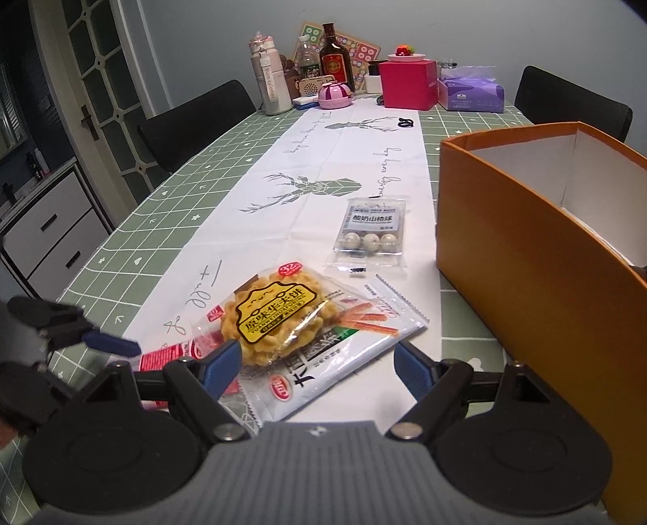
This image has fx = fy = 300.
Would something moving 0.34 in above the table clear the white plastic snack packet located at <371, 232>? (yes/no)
No.
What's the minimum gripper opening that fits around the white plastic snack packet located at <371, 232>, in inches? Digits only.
2.5
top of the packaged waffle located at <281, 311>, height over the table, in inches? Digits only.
1.6
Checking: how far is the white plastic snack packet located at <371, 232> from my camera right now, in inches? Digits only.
11.0
